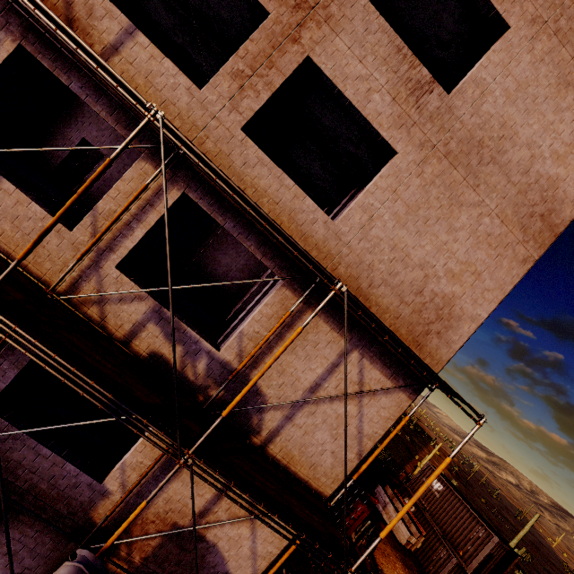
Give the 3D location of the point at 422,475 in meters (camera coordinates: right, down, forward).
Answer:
(10.30, 14.32, 21.77)

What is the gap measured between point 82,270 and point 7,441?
13.3 ft

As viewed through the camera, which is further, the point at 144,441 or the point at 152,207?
the point at 144,441

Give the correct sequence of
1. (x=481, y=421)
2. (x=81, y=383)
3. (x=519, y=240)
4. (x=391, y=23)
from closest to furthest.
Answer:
(x=81, y=383), (x=481, y=421), (x=519, y=240), (x=391, y=23)

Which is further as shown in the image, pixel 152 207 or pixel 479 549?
pixel 479 549

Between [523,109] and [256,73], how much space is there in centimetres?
647

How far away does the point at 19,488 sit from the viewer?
20.7 feet

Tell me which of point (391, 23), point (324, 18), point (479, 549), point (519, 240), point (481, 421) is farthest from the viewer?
point (479, 549)

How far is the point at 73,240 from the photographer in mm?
5977

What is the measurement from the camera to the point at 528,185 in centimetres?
718

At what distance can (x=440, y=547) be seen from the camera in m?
17.8

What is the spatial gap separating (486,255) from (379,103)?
4505 mm

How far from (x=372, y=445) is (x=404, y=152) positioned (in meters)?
7.23

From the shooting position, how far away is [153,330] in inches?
250

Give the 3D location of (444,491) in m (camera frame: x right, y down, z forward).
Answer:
(10.95, 14.26, 19.97)

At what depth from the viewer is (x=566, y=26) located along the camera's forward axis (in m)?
6.92

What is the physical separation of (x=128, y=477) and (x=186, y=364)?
2.94 meters

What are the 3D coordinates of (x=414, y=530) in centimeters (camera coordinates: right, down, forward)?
(845, 1611, 1898)

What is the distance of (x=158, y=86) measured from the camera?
5.91 m

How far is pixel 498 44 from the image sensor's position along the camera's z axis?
22.1 feet

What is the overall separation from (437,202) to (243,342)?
5.70m

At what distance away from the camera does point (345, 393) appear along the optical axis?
16.9ft

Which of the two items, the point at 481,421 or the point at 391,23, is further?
the point at 391,23
